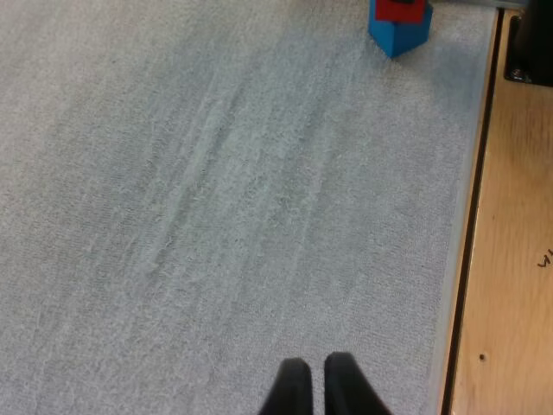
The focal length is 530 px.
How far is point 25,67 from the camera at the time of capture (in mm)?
511

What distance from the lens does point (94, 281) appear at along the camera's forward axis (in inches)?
15.99

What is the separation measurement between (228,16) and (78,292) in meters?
0.294

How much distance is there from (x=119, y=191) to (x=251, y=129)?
0.123 metres

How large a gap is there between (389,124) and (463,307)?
0.533 ft

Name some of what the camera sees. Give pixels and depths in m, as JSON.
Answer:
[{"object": "bench", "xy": [514, 260], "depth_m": 0.380}]

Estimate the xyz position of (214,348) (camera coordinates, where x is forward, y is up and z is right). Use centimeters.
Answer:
(37.3, -9.3, -5.2)

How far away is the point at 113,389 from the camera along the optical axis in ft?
1.207

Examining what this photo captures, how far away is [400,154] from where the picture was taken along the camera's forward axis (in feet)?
1.404

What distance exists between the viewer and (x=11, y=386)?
376 mm

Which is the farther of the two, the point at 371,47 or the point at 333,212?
the point at 371,47

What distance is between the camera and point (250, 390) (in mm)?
359

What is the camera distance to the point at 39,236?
42.8cm

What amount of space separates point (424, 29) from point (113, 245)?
320mm

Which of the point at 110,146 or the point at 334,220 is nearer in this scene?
the point at 334,220

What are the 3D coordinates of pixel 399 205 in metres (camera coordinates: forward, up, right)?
(0.409, 0.009, 0.087)

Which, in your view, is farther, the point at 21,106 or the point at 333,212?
the point at 21,106

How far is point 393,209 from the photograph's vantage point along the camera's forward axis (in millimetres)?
408
